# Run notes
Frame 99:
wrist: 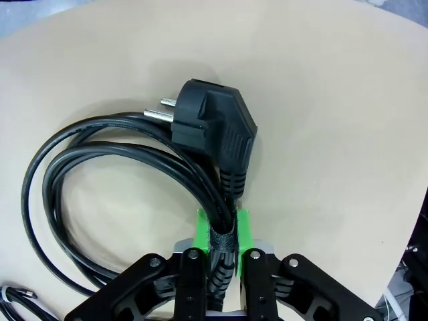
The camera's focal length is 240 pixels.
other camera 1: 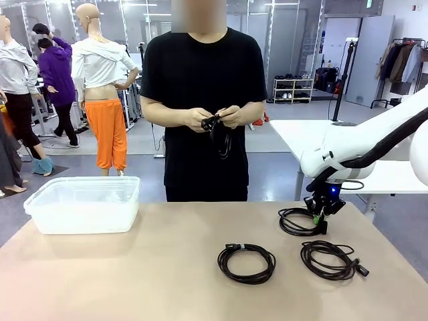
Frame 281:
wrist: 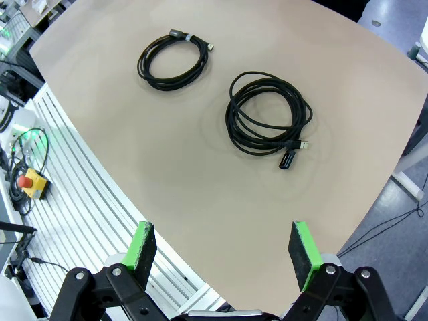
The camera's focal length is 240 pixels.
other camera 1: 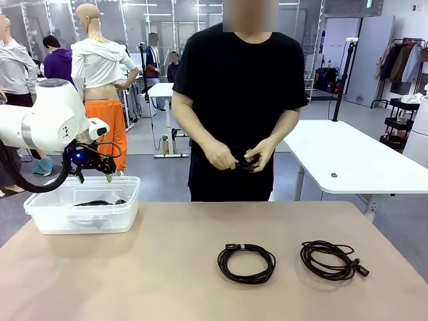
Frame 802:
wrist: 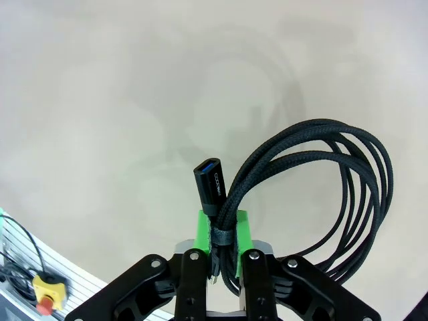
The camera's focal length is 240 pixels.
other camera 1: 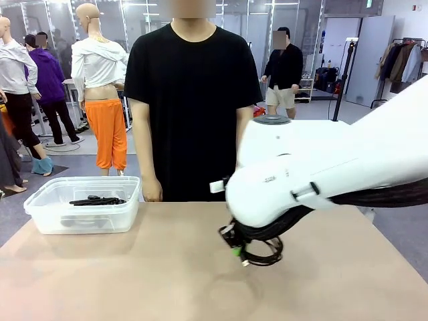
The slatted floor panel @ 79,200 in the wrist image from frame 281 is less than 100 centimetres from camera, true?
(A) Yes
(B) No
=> A
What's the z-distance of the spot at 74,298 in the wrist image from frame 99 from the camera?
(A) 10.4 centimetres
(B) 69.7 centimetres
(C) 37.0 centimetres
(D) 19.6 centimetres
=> D
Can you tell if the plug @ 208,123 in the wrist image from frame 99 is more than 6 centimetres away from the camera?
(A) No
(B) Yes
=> B
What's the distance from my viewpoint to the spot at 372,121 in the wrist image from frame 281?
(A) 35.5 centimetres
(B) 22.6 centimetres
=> A
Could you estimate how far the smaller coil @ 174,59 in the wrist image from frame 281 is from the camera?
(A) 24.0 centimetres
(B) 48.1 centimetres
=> B
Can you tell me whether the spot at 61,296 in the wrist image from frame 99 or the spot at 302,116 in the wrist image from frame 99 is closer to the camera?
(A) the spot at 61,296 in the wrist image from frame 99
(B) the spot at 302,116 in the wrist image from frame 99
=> B
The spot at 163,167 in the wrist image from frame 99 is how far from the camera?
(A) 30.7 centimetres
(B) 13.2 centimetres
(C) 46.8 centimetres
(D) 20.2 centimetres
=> B
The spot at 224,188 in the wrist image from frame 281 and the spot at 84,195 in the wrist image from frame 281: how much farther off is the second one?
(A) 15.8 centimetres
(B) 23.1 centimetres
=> B
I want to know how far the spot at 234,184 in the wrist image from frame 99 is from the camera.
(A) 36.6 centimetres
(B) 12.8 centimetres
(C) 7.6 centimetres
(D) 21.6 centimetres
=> B
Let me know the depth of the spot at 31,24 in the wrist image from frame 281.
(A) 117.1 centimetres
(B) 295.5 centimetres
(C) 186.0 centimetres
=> A
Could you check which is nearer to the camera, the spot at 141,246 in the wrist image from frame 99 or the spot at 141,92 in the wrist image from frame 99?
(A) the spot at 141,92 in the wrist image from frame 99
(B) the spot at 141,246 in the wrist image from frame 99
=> A
